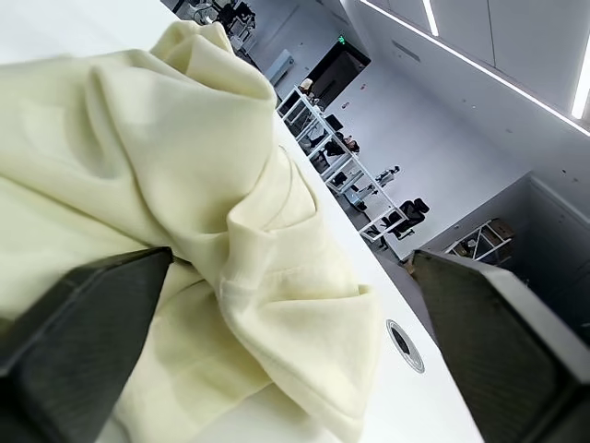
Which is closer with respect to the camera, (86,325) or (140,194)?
(86,325)

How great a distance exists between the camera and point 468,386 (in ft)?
0.253

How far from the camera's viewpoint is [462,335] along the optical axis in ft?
0.256

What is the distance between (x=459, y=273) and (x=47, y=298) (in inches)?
3.92

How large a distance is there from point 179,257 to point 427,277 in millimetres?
84

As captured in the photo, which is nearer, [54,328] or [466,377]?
[54,328]

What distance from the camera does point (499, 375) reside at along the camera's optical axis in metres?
0.068

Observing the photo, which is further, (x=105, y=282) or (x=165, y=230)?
(x=165, y=230)

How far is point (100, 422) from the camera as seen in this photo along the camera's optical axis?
69 mm

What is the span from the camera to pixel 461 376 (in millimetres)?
80

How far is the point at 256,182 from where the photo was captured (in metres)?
0.110

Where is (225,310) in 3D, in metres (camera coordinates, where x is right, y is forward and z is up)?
(-0.022, 0.092, -0.024)

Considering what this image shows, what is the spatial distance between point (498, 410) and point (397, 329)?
30.7 centimetres

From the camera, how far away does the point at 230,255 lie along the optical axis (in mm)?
88

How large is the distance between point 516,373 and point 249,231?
76 mm

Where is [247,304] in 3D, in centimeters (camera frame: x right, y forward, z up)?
(-1.5, 9.1, -2.2)

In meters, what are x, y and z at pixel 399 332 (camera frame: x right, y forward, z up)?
(0.133, 0.352, -0.119)

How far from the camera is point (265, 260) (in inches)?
3.55

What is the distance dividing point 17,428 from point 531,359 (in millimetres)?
104

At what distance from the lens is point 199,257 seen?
9.1 centimetres
